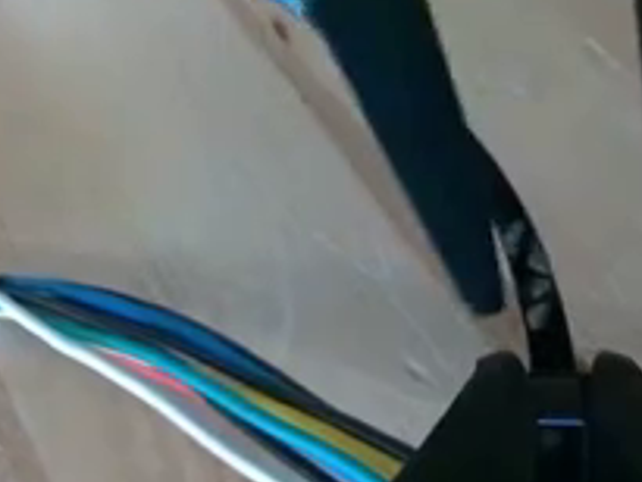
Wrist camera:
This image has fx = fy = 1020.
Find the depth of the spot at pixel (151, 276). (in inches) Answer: Approx. 8.3 inches.
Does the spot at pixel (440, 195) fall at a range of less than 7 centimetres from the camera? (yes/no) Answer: No.
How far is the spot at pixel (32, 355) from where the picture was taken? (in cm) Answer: Approx. 21.3 centimetres.
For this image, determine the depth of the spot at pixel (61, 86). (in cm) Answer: Approx. 25.2 centimetres.
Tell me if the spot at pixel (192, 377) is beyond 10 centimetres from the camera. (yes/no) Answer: Yes.
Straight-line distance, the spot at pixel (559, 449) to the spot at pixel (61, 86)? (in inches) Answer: Approx. 7.6 inches.
